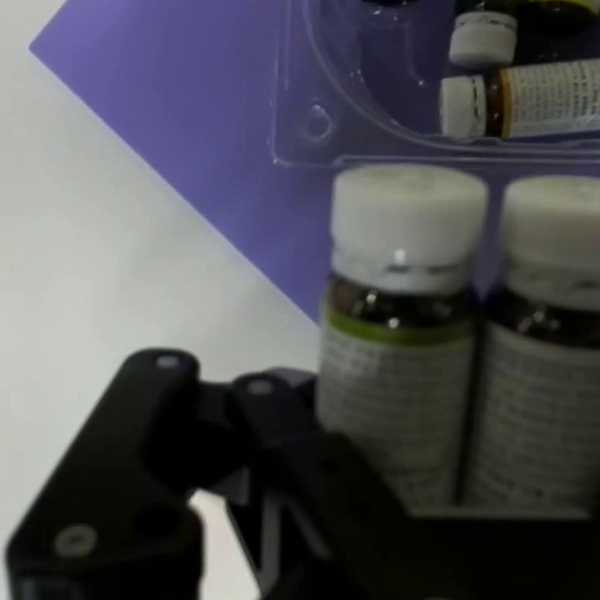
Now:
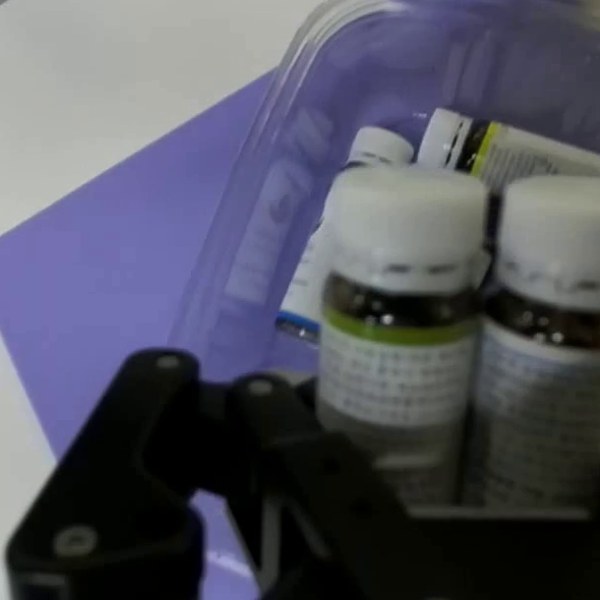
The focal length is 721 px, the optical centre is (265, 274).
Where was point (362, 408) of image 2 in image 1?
moved
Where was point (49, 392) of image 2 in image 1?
[153, 144]
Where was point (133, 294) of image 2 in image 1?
[202, 26]
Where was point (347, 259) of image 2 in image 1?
moved
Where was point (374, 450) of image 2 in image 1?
on the gripper
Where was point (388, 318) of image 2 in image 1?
moved
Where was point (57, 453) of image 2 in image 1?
[180, 196]
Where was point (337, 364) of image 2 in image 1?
moved
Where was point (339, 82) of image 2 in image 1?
out of view
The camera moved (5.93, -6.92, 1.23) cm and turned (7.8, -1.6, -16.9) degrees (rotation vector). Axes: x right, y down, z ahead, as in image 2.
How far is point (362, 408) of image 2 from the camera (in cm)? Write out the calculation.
In image 1: it moved, so can't triangulate
Estimated depth ≈ 11.6 cm
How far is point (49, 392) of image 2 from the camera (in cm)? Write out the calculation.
In image 1: (153, 144)
Lens distortion: small
Corrected for the turn = (153, 144) rotated by (-7.8, 1.6, 16.9) degrees = (203, 219)
Shift in y = 219 - 392 = -173 px
Pixels from centre = 219 - 274 = -55 px
Depth = (focal length × move down - pixels from centre × move ahead) / shift = (721 × (-6.92) - (-55) × 1.23) / (-173) = (-4989.32 - (-67.65)) / (-173) = -4921.67 / (-173) = 28.4 cm
